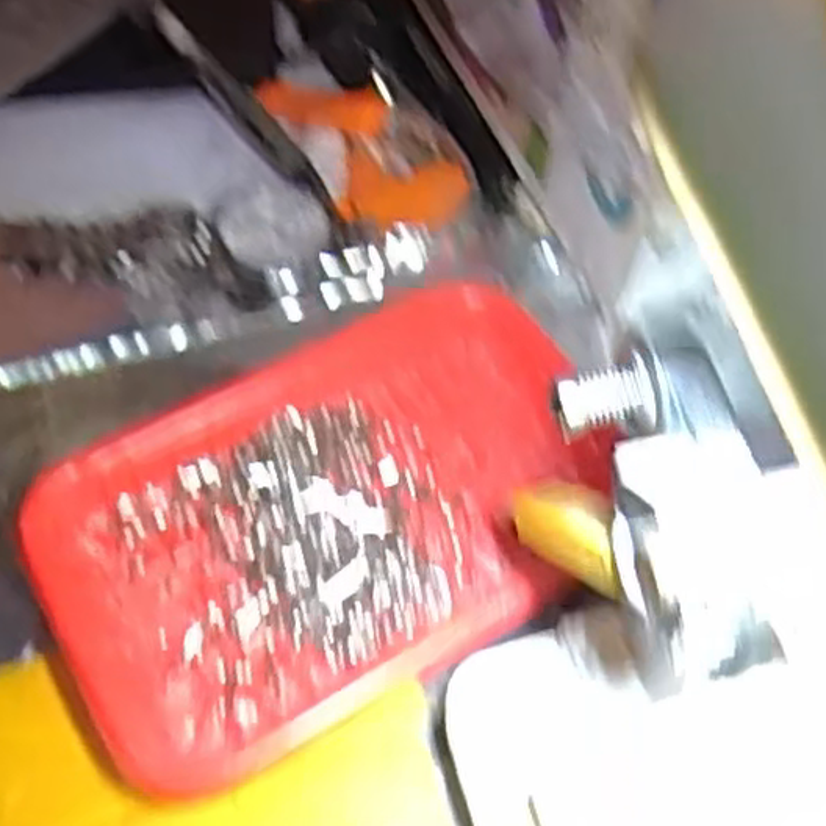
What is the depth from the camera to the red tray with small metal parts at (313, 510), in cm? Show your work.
Edges: (83, 706), (614, 438)
True span across the view ≈ 17.7 cm
Span in pixels = √((614 − 83)² + (706 − 438)²) = 595 px
Focal length ≈ 1070 px
Depth = focal length × true span / span in pixels = 1070 × 17.7 / 595 = 31.8 cm
